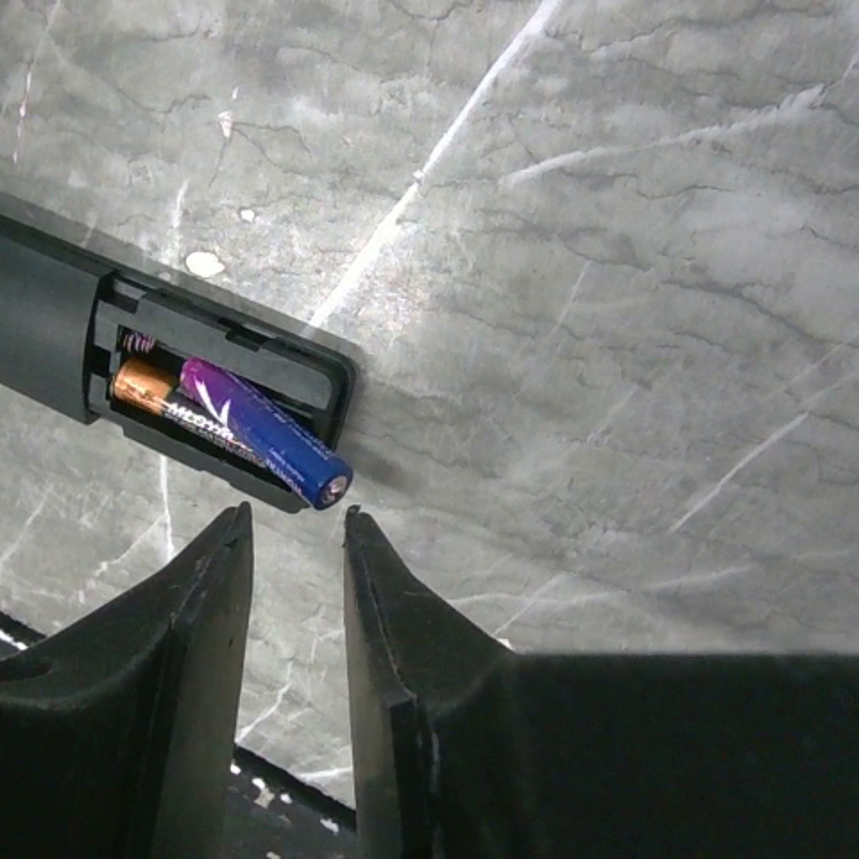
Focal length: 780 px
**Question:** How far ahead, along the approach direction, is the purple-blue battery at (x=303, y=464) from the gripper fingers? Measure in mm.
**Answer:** 9 mm

